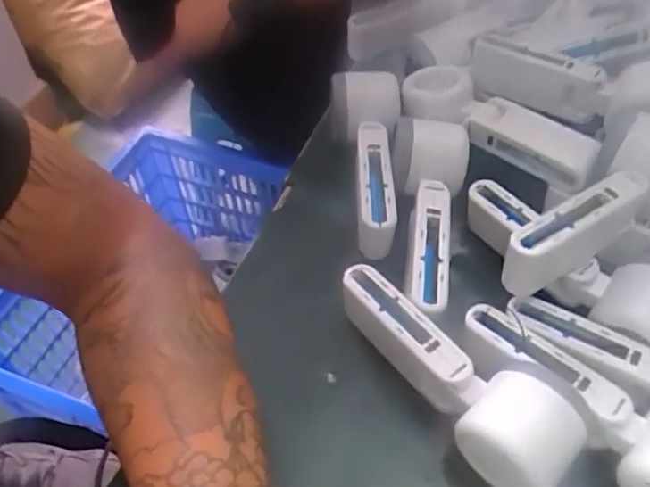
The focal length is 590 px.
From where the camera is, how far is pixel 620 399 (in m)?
0.307

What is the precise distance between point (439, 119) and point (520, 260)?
15.1 centimetres

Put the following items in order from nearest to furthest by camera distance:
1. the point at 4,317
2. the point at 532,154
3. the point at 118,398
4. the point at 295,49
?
the point at 118,398, the point at 532,154, the point at 295,49, the point at 4,317

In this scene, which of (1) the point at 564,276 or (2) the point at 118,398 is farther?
(1) the point at 564,276

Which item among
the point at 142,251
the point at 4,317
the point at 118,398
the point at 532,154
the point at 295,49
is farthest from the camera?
the point at 4,317

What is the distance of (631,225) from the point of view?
36.1 cm

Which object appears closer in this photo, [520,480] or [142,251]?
[520,480]

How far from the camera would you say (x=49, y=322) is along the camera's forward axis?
86.9 cm

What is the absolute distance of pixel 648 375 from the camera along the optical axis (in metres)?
0.317

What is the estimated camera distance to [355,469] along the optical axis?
33.3 centimetres

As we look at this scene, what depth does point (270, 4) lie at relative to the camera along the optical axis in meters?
0.574

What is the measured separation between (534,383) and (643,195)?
0.134 meters

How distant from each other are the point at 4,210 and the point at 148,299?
0.081m

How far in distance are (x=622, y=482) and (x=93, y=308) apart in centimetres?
29.5

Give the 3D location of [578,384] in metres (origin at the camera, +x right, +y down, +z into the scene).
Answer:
(0.138, 0.077, 0.312)

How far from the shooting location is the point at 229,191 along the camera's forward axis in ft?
3.150

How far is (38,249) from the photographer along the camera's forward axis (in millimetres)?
310

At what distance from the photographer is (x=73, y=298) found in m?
0.322

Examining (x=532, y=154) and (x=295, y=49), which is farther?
(x=295, y=49)

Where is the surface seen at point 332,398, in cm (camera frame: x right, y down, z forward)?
(0.5, 9.4, 35.9)

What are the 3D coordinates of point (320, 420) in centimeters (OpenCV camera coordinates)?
(-0.2, 10.6, 35.1)

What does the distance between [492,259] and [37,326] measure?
69.4cm

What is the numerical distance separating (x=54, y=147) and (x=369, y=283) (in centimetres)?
19.2
